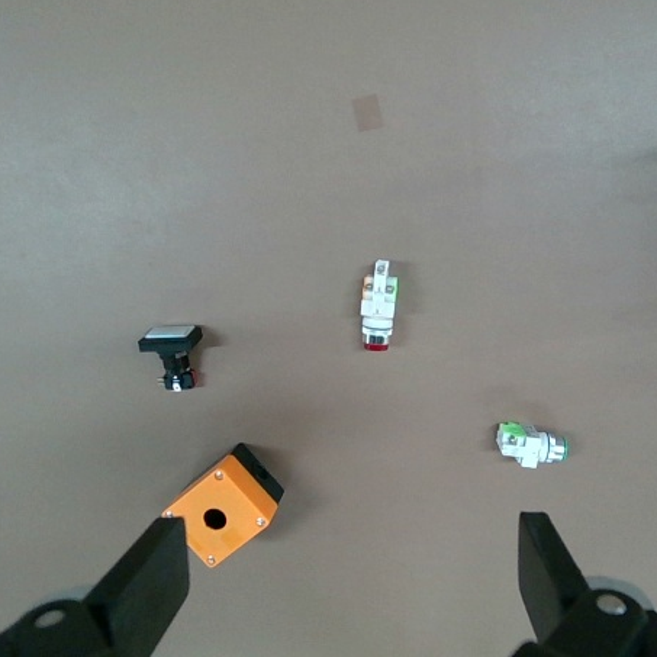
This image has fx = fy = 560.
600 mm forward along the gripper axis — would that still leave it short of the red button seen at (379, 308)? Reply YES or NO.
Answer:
NO
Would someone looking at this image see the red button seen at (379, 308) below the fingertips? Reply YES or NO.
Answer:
NO
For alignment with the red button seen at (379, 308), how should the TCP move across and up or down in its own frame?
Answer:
left: 2 mm, then up: 39 mm
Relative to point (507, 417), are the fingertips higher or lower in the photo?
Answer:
lower
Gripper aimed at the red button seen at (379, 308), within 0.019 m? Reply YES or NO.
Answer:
NO
